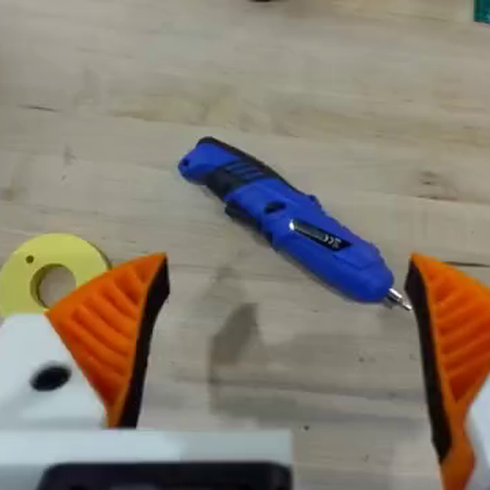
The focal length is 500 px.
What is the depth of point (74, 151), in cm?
45.2
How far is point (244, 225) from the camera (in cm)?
44.5
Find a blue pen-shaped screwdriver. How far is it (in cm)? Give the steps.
Position in the image: (287, 236)
Edge pixels: (193, 148), (404, 303)
Span in the image = sqrt((404 - 193)^2 + (303 - 148)^2) = 262 px
Actual span: about 22.5 cm
Depth = focal length * actual span / span in the image = 500 * 22.5 / 262 = 42.9 cm
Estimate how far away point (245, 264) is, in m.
0.44
